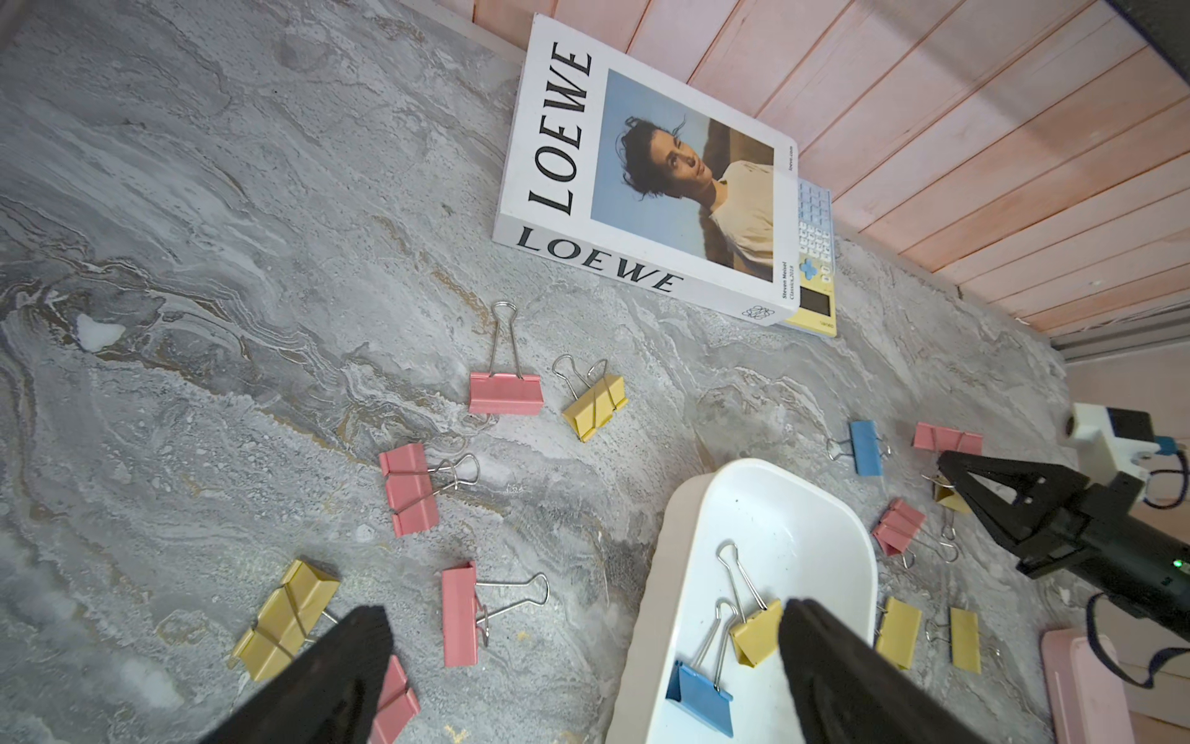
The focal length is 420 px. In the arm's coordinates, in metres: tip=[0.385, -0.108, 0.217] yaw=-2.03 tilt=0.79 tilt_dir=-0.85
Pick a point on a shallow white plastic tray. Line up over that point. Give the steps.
Shallow white plastic tray: pixel (799, 533)
Spot straight below the gripper: (476, 536)
Offset right in the image ≈ 0.255 m
Offset up in the image ≈ -0.004 m
Image right, in the arm's axes = (cos(yaw), sin(yaw)) = (cos(-2.03), sin(-2.03)) = (-0.443, -0.896)
Image up, in the arm's axes = (-sin(yaw), cos(yaw)) = (0.896, -0.443)
Move = offset right · image right + offset up · image up = 0.255 · (-0.443, -0.896) + (-0.004) · (0.896, -0.443) = (-0.117, -0.227) m
New position = tip + move = (0.385, -0.108) + (-0.117, -0.227) = (0.268, -0.335) m
Length of the move = √((-0.117)² + (-0.227)²) = 0.255 m
Lined up before moving (within 0.02 m)? 0.255 ≥ 0.02, so no
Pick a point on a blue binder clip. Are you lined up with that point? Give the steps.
Blue binder clip: pixel (696, 693)
Spot straight below the gripper: (476, 536)
Offset right in the image ≈ 0.155 m
Offset up in the image ≈ -0.102 m
Image right, in the arm's axes = (cos(yaw), sin(yaw)) = (cos(-2.03), sin(-2.03)) = (-0.443, -0.896)
Image up, in the arm's axes = (-sin(yaw), cos(yaw)) = (0.896, -0.443)
Move = offset right · image right + offset up · image up = 0.155 · (-0.443, -0.896) + (-0.102) · (0.896, -0.443) = (-0.160, -0.094) m
New position = tip + move = (0.385, -0.108) + (-0.160, -0.094) = (0.225, -0.202) m
Length of the move = √((-0.160)² + (-0.094)²) = 0.186 m
Lined up (within 0.02 m)? 0.186 ≥ 0.02, so no
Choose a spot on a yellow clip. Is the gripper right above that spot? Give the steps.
Yellow clip: pixel (266, 649)
Spot straight below the gripper: (476, 536)
Offset right in the image ≈ -0.107 m
Offset up in the image ≈ -0.048 m
Image right, in the arm's axes = (cos(yaw), sin(yaw)) = (cos(-2.03), sin(-2.03)) = (-0.443, -0.896)
Image up, in the arm's axes = (-sin(yaw), cos(yaw)) = (0.896, -0.443)
Move = offset right · image right + offset up · image up = -0.107 · (-0.443, -0.896) + (-0.048) · (0.896, -0.443) = (0.004, 0.117) m
New position = tip + move = (0.385, -0.108) + (0.004, 0.117) = (0.389, 0.009) m
Length of the move = √(0.004² + 0.117²) = 0.117 m
Lined up (within 0.02 m)? 0.117 ≥ 0.02, so no
